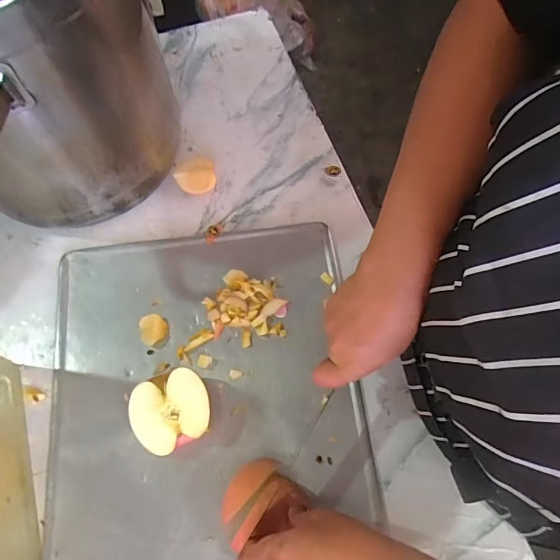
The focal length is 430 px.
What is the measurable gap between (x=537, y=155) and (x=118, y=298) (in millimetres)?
448

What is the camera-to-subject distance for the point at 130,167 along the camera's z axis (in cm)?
49.1

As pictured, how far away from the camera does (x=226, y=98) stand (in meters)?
0.609

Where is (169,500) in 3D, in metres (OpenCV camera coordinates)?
(-0.113, 0.225, 0.440)

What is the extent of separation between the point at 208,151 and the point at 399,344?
37.7cm

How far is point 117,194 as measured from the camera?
50.2cm

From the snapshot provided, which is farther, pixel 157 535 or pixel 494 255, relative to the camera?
pixel 157 535

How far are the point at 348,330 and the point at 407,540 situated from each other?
231mm

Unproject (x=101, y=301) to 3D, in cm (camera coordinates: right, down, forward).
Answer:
(-20.9, 2.6, 50.6)

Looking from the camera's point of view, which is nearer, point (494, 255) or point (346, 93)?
point (494, 255)

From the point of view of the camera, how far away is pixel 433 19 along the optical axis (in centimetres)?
138.7

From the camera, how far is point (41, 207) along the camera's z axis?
1.632ft

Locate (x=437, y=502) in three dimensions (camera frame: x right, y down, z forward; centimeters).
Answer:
(15.7, 22.2, 43.0)

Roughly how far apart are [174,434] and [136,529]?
106 millimetres

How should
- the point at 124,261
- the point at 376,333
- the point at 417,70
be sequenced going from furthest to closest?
the point at 417,70 > the point at 124,261 > the point at 376,333

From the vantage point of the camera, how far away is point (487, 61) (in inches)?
10.54

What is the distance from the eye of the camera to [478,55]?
10.60 inches

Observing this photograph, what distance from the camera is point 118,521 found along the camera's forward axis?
1.421 ft

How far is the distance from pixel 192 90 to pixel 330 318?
1.382 ft

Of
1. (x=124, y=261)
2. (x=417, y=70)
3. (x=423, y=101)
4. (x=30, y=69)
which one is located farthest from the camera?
(x=417, y=70)

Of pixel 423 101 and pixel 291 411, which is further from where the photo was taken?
pixel 291 411

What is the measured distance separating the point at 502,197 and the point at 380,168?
118.7 cm

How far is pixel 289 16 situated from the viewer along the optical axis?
134.0cm
